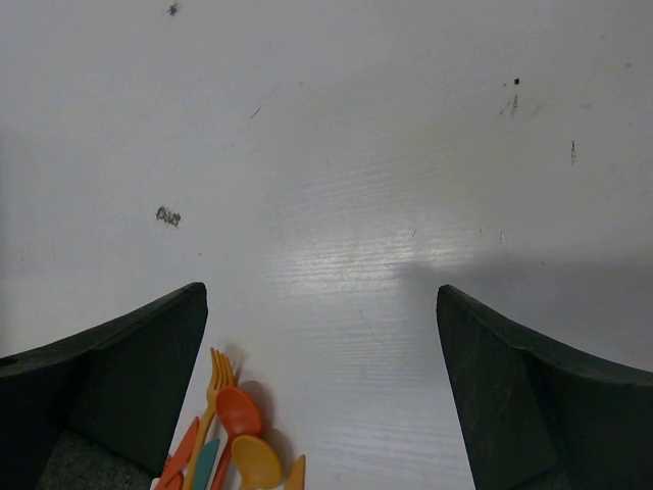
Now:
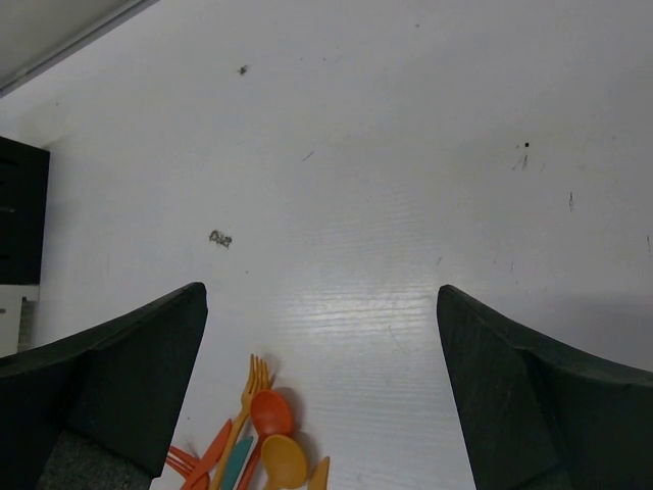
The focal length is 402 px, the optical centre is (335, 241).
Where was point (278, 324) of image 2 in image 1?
[238, 311]
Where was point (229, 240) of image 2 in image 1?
[177, 218]
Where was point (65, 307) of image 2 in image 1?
[17, 300]
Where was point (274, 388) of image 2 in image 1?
[241, 383]
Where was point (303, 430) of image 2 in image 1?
[275, 426]
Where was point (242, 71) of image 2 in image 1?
[172, 12]
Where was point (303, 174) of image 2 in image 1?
[252, 135]
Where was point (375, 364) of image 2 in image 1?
[348, 355]
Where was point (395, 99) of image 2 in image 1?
[353, 34]
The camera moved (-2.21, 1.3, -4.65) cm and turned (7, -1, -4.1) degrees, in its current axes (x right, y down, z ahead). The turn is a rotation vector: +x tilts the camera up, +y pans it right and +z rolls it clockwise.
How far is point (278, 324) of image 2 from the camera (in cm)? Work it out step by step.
Same point in image 1: (238, 311)
Lens distortion: small
Corrected for the turn = (238, 311) rotated by (-7, 1, 4.1) degrees = (236, 355)
Shift in x = 236 - 278 = -42 px
Pixels from centre = 236 - 335 = -99 px
Depth = (focal length * move right - pixels from centre * move ahead) / shift = (402 * (-2.21) - (-99) * (-4.65)) / (-42) = (-888.42 - 460.35) / (-42) = -1348.77 / (-42) = 32.1 cm
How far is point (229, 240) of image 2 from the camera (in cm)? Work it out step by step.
Same point in image 1: (177, 218)
Lens distortion: small
Corrected for the turn = (177, 218) rotated by (-7, 1, 4.1) degrees = (186, 256)
Shift in x = 186 - 229 = -43 px
Pixels from centre = 186 - 335 = -149 px
Depth = (focal length * move right - pixels from centre * move ahead) / shift = (402 * (-2.21) - (-149) * (-4.65)) / (-43) = (-888.42 - 692.85) / (-43) = -1581.27 / (-43) = 36.8 cm
